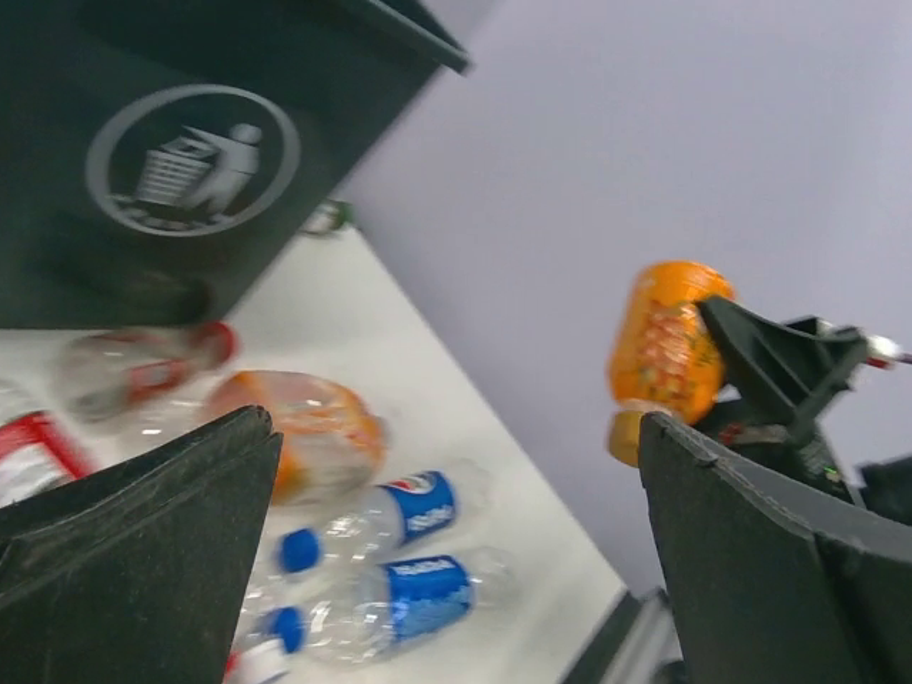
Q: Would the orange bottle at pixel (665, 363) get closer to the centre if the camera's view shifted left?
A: No
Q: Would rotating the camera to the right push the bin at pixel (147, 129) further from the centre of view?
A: Yes
